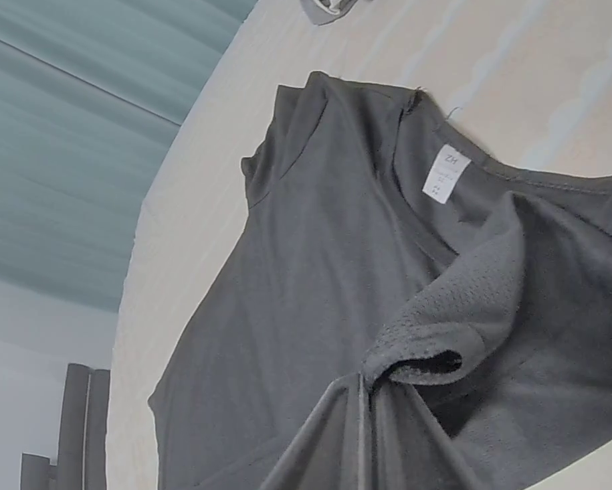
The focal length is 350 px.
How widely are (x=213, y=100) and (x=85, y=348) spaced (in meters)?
2.151

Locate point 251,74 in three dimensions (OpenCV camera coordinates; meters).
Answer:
(-0.125, -0.361, 0.693)

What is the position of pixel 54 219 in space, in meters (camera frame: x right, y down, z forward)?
(-1.509, -0.107, 1.864)

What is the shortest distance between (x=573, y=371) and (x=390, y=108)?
223 millimetres

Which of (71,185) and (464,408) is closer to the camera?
(464,408)

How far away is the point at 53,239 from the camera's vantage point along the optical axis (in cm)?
195.3

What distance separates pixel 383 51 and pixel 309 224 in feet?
0.606

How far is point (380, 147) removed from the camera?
0.256 m

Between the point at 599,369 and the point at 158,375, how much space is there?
64.5 centimetres

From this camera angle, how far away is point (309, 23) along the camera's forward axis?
50.5 cm

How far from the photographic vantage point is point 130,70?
142.1 cm

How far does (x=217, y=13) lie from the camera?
1.328 meters

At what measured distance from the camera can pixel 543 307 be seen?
0.130 m

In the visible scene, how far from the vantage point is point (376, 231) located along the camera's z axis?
0.781 ft

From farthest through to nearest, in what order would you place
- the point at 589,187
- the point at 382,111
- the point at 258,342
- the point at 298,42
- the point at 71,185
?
the point at 71,185, the point at 298,42, the point at 258,342, the point at 382,111, the point at 589,187

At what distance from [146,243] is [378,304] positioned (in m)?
1.067

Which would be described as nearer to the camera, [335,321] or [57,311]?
[335,321]

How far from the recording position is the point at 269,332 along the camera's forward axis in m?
0.318

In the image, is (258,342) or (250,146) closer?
(258,342)

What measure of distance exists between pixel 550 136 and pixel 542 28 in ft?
0.273

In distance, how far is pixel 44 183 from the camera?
5.535 ft

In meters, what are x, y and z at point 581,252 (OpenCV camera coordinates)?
(0.116, 0.006, 0.120)

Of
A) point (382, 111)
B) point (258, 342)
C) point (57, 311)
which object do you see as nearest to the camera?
point (382, 111)
